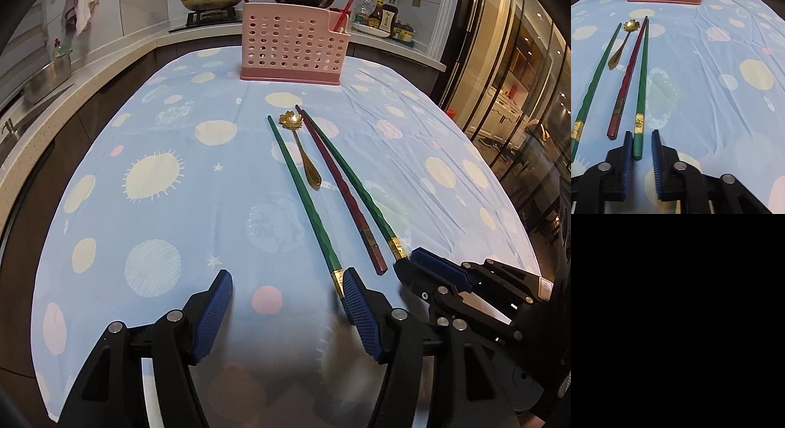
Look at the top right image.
Where along the depth axis is the gold flower spoon at (620, 48), counting from the camera?
Approximately 7.7 inches
How far into the scene is the dark red chopstick at (628, 76), counting from the camera?
Approximately 6.4 inches
Please report the distance between the lens and the spot at (648, 128).
Approximately 5.3 inches
which one is more distant the spot at (678, 79) or the spot at (753, 20)
The spot at (753, 20)
